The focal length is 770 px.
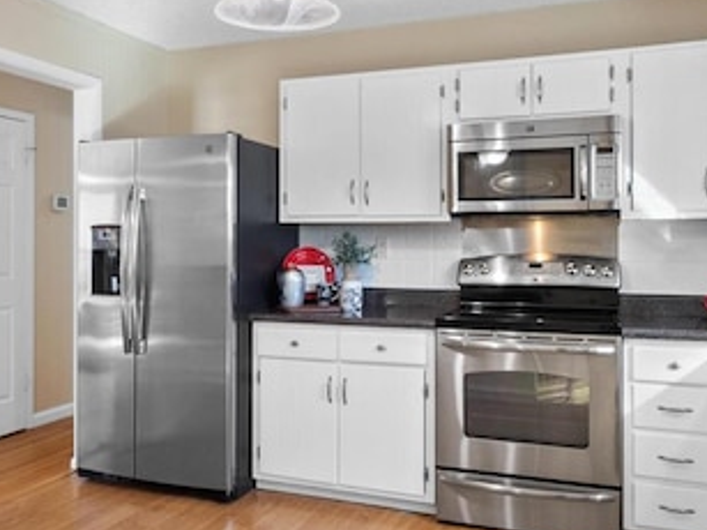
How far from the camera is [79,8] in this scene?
378 cm

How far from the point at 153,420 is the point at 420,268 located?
1.53 meters

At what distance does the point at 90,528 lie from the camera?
3.24 metres

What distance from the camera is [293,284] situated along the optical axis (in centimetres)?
389

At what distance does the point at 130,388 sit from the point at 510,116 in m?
2.22

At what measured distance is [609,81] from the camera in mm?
3388

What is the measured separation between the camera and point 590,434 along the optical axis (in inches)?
124

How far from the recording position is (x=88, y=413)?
387 centimetres

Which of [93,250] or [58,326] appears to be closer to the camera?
[93,250]

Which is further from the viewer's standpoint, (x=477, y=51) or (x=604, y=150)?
(x=477, y=51)

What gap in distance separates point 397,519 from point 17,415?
8.91 ft

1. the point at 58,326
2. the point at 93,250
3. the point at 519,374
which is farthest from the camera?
the point at 58,326

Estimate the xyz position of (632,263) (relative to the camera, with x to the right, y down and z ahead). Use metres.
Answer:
(1.30, -0.01, 3.65)

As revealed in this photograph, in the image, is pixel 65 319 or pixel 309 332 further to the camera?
pixel 65 319

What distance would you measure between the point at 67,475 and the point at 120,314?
3.05 ft

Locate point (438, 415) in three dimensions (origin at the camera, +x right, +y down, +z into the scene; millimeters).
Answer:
(364, 647, 3372)

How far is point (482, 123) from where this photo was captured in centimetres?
349

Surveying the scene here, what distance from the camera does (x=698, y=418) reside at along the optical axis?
3.03m

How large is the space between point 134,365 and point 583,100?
243 centimetres

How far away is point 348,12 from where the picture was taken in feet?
12.8

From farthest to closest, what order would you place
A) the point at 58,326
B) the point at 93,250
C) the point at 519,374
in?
1. the point at 58,326
2. the point at 93,250
3. the point at 519,374

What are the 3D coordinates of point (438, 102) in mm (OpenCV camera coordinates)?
(400, -771, 3642)

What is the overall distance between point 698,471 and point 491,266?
129cm
